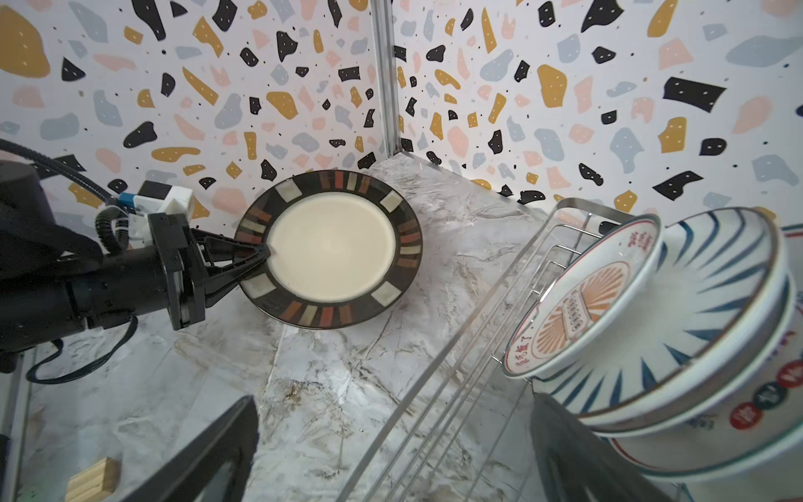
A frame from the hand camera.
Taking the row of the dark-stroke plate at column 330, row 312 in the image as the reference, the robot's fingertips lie below it.
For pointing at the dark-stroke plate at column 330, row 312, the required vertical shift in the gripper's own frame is down.
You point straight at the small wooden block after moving 28 cm to the left and 22 cm down.
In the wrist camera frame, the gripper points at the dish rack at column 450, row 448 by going down.
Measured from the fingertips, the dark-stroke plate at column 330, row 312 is 21 cm away.
